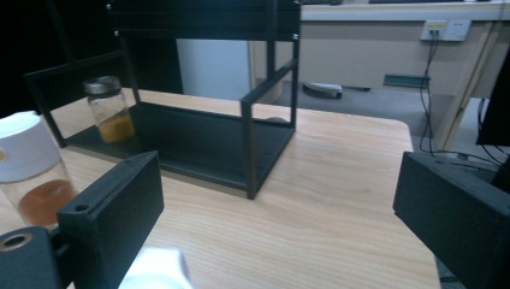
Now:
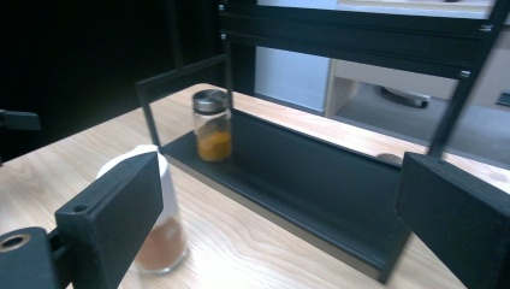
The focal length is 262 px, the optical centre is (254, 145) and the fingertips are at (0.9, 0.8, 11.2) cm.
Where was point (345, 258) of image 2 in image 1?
[223, 189]
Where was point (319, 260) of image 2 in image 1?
[202, 195]
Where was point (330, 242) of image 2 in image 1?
[210, 180]
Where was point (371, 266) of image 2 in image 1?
[241, 190]
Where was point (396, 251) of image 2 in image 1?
[262, 175]
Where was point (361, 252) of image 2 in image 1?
[237, 180]
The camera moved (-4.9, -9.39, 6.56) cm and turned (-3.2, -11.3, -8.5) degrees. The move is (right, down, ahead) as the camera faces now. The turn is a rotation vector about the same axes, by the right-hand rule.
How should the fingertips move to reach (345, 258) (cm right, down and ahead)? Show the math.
Match in image 1: (223, 189)
Lens distortion: small
Without the rotation = (223, 189) rotated by (3.2, 11.3, 8.5) degrees = (270, 173)
Shift in y = 173 - 258 = -85 px
Pixels from centre = 173 - 145 = 28 px
Depth = (focal length * move down - pixels from centre * move ahead) / shift = (262 * (-9.39) - 28 * 6.56) / (-85) = (-2460.18 - 183.68) / (-85) = -2643.86 / (-85) = 31.1 cm
Right of the camera: about 11.0 cm
Down from the camera: about 13.4 cm
Offset = (right, down, depth) - fingertips = (11.0, 13.4, 31.1) - (0.9, 0.8, 11.2) = (10.1, 12.6, 19.9) cm
Between the fingers? no
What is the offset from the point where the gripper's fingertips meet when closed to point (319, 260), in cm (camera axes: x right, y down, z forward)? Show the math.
Match in image 1: (202, 195)
Lens distortion: small
Without the rotation = (202, 195) rotated by (3.2, 11.3, 8.5) degrees = (249, 175)
Shift in y = 175 - 260 = -85 px
Pixels from centre = 175 - 145 = 30 px
Depth = (focal length * move down - pixels from centre * move ahead) / shift = (262 * (-9.39) - 30 * 6.56) / (-85) = (-2460.18 - 196.8) / (-85) = -2656.98 / (-85) = 31.3 cm
Right of the camera = (x - centre x) * depth / focal length = (319 - 254) * 31.3 / 262 = 7.8 cm
Down from the camera = (y - centre y) * depth / focal length = (260 - 145) * 31.3 / 262 = 13.7 cm
Offset = (right, down, depth) - fingertips = (7.8, 13.7, 31.3) - (0.9, 0.8, 11.2) = (6.9, 12.9, 20.1) cm
Between the fingers? no
